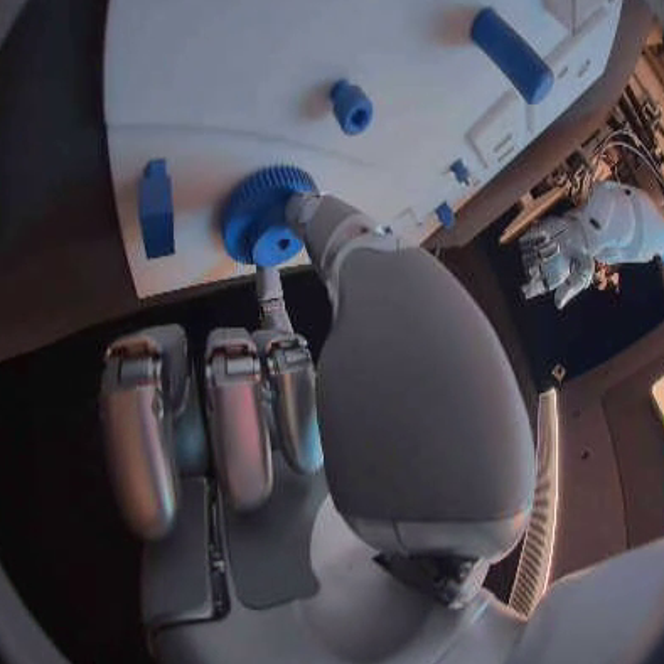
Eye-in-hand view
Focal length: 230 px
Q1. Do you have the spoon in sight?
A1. no

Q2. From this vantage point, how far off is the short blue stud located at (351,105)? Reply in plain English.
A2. From where the picture was taken, the short blue stud located at (351,105) is about 6.1 centimeters away.

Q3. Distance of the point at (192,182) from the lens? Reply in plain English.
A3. The depth of the point at (192,182) is 8.2 centimeters.

